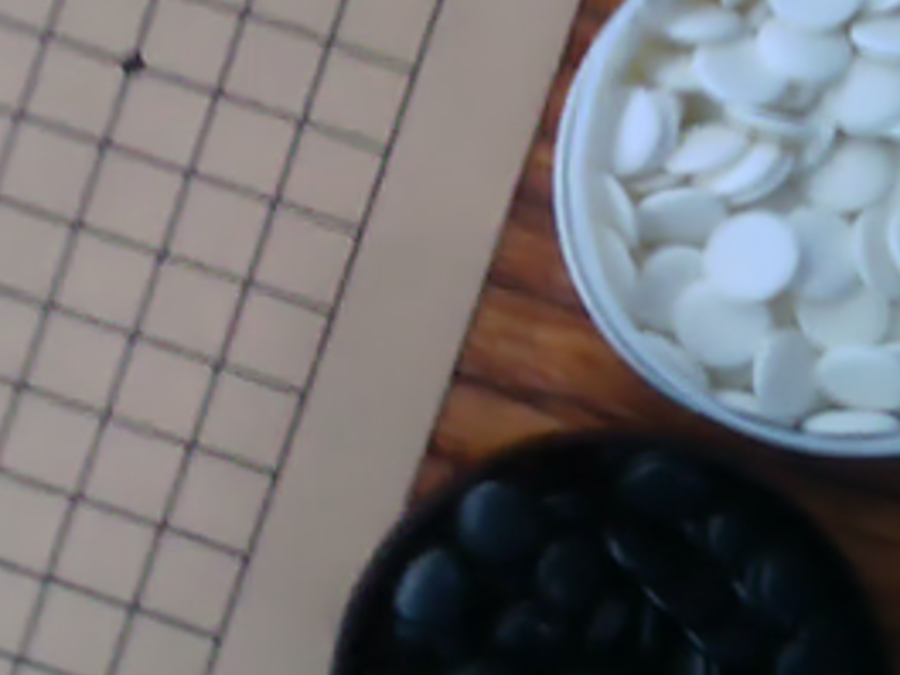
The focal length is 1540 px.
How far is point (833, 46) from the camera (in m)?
0.348
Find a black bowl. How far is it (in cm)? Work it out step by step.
Location: (611, 591)
Edges: (394, 531), (889, 661)
Size in pixels = √((889 − 394)² + (661 − 531)²) = 512 px
Physical size ≈ 11.4 cm
Distance = focal length × physical size / size in pixels = 1540 × 11.4 / 512 = 34.3 cm
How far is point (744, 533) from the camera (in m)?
0.351
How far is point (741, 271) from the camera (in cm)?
34.6
